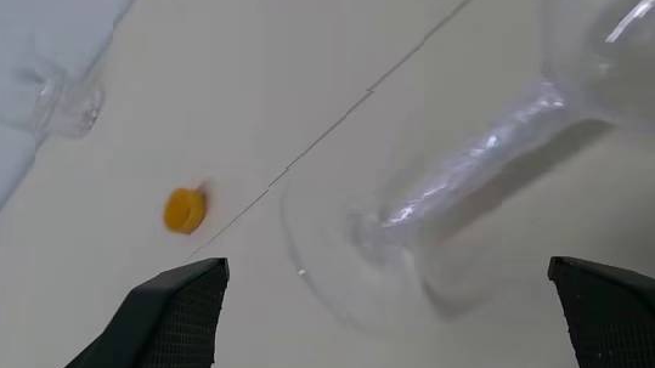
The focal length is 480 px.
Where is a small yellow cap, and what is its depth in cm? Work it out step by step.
Position in the image: (185, 208)
Opposite edges: (181, 232), (188, 190)
Apparent size = sqrt((188 - 181)**2 + (232 - 190)**2) = 43 px
Real size ~ 2.8 cm
Depth = focal length * real size / apparent size = 480 * 2.8 / 43 = 31.3 cm
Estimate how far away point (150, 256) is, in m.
0.36
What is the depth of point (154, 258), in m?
0.35
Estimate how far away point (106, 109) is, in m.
0.51
